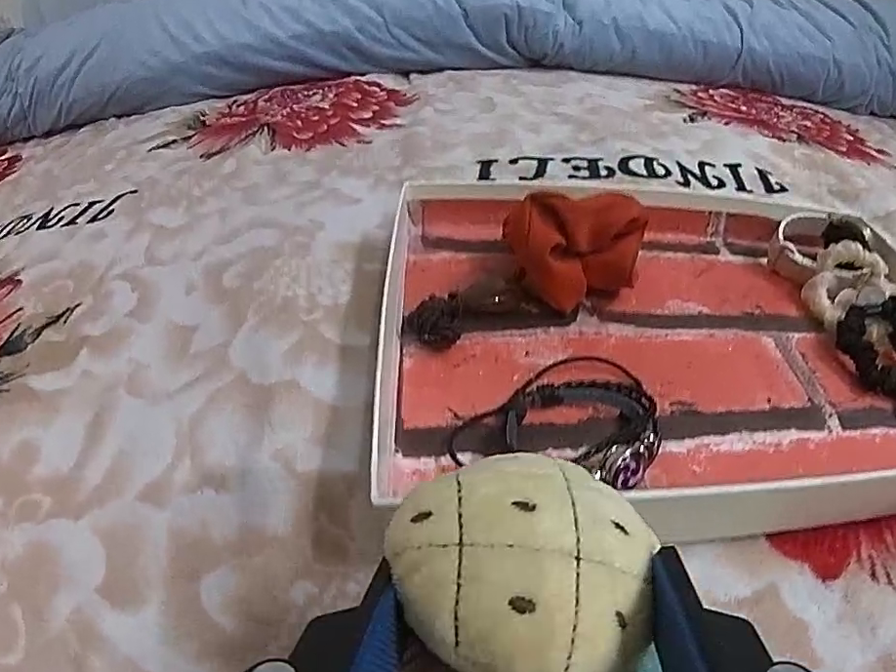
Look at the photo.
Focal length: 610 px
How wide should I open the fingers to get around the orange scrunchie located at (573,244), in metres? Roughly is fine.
0.07 metres
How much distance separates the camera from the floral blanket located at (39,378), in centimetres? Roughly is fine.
25 centimetres
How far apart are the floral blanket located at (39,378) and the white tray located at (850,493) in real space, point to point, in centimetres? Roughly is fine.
40 centimetres
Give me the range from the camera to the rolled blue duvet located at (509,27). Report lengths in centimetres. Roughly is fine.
66 centimetres
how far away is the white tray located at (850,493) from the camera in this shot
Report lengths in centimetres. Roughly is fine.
21 centimetres
